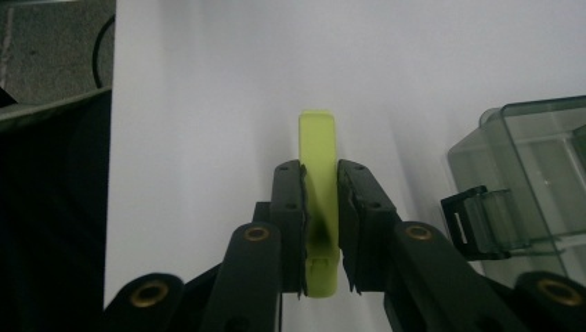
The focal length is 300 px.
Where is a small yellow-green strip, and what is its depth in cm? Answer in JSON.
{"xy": [317, 139], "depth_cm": 9.1}
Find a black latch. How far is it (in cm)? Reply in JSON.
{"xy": [465, 217], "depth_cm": 11.9}
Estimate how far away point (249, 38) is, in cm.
16.3
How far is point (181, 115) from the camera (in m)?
0.148
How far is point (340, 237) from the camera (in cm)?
8.6
